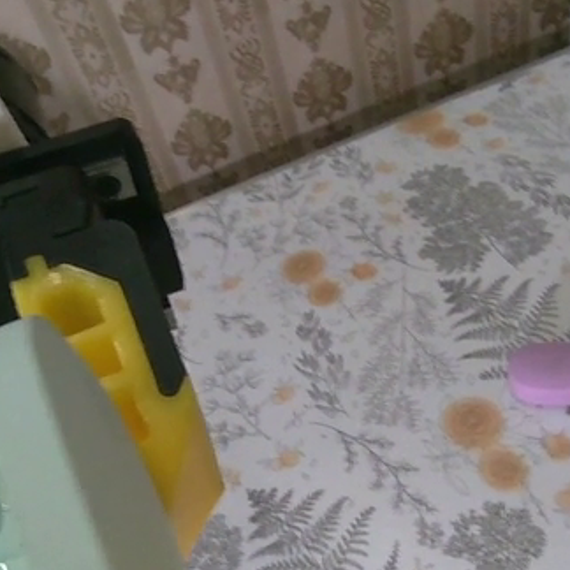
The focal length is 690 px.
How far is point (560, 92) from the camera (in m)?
0.669
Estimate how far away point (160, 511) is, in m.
0.101
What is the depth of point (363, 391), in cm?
51.2
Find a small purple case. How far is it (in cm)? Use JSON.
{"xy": [549, 372], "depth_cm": 45.1}
